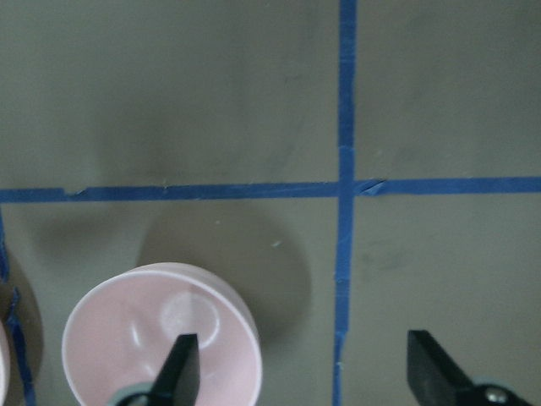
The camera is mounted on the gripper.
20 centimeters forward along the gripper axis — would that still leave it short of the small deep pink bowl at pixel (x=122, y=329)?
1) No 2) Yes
1) No
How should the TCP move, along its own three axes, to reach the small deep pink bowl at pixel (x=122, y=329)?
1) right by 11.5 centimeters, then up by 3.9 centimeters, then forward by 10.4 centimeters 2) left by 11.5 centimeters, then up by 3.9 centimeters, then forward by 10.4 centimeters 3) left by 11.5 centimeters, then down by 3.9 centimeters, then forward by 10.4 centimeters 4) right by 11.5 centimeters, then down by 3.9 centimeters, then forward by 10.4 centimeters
3) left by 11.5 centimeters, then down by 3.9 centimeters, then forward by 10.4 centimeters
